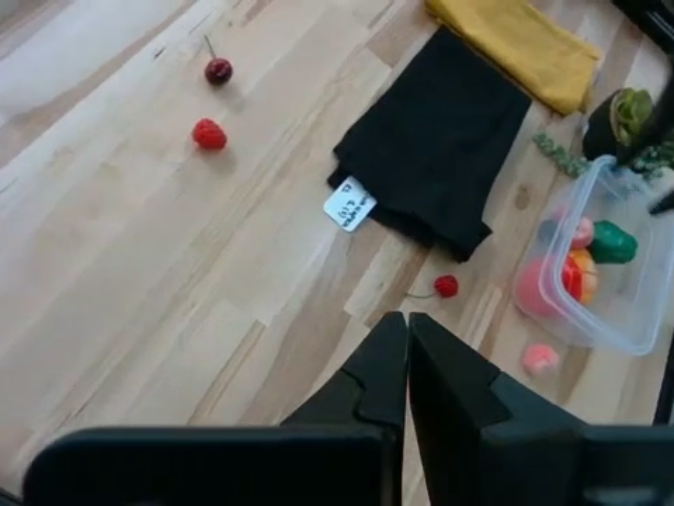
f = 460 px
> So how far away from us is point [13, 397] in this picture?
30.3 cm.
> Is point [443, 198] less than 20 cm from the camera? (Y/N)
N.
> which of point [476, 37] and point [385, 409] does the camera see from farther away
Point [476, 37].
